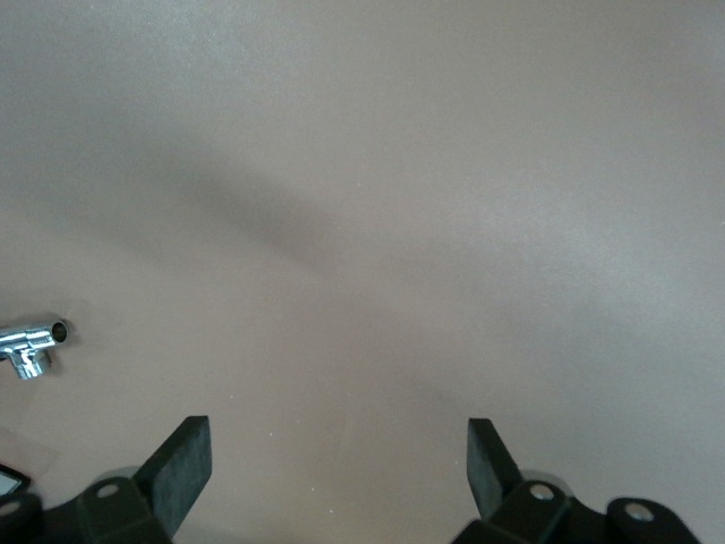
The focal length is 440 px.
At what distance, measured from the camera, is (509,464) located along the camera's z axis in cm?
12.0

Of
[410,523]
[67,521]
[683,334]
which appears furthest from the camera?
[410,523]

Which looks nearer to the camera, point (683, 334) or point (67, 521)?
point (67, 521)

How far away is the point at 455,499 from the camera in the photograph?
1.156 feet

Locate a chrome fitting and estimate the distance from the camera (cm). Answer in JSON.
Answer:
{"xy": [33, 342], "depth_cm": 29.8}

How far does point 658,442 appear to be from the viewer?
0.338 meters

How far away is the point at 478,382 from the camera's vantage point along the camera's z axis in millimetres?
324

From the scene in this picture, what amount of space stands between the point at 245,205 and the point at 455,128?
14.5 cm

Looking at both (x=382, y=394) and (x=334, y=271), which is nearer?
(x=334, y=271)

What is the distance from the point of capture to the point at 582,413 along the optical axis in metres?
0.331

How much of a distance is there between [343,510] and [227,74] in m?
0.334

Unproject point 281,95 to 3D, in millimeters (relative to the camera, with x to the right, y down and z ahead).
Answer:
(-53, -112, 272)

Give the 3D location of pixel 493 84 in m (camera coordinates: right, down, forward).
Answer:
(0.079, -0.119, 0.270)

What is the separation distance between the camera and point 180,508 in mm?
127

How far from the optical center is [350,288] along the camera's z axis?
1.000 feet

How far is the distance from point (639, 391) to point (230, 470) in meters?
0.320

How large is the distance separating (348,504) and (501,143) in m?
0.298

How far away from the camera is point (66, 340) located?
0.316m
